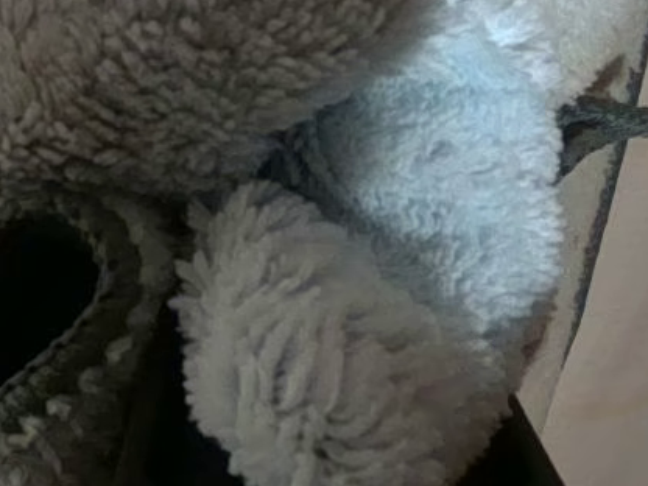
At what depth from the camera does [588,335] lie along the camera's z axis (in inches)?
7.44

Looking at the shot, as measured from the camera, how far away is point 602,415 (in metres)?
0.209

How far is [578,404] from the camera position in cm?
20.2

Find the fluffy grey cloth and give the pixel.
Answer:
(254, 148)

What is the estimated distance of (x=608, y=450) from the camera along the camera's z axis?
0.721 ft

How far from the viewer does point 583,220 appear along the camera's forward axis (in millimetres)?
172
